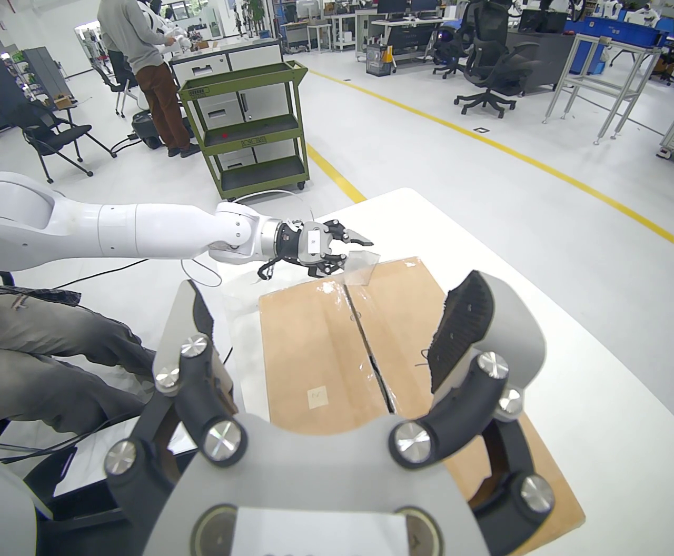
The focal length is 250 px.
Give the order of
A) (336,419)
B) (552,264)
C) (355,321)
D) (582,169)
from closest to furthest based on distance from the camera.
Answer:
1. (336,419)
2. (355,321)
3. (552,264)
4. (582,169)

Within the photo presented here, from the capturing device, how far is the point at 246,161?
1.770 m

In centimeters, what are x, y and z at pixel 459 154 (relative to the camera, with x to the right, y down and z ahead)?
(117.0, -100.0, 208.1)

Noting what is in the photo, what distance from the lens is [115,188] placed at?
208.3 centimetres

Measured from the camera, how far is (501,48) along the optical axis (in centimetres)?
232.7

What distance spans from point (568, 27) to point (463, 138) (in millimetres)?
2750

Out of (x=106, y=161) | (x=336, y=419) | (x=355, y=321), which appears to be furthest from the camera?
(x=106, y=161)

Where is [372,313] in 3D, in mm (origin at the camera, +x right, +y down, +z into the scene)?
(60, 54, 314)

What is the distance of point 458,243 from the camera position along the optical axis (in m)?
0.582

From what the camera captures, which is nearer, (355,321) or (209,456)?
(209,456)

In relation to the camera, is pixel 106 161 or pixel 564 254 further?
pixel 106 161

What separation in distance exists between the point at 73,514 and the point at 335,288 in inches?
32.80

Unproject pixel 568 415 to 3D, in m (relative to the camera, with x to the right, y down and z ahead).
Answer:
(0.367, 0.215, 0.339)

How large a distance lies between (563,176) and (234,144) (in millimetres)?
2373

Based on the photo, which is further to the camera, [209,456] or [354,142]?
[354,142]

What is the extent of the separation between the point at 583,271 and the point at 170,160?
123.70 inches

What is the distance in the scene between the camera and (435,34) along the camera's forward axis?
381.7cm

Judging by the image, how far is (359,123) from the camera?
263.1 cm

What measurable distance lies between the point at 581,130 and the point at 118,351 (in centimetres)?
391.8

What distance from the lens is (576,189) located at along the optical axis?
1.652 m

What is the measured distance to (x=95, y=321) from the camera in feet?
2.295

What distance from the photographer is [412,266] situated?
0.357m

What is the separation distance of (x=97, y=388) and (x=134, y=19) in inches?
86.72
